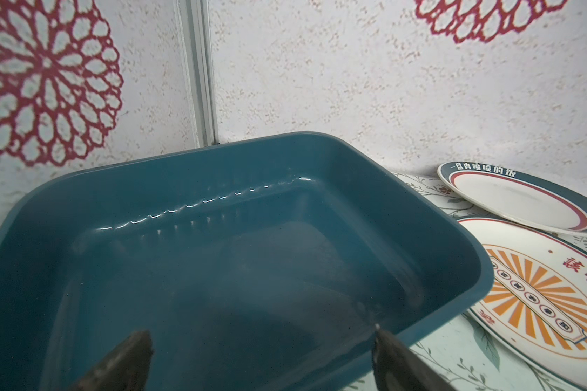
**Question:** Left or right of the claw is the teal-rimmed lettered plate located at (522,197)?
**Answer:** Right

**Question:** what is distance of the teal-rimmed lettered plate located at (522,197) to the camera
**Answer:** 13.1 inches

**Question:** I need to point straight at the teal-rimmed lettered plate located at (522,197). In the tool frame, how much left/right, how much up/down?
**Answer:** 14.8 inches to the right and 1.9 inches down

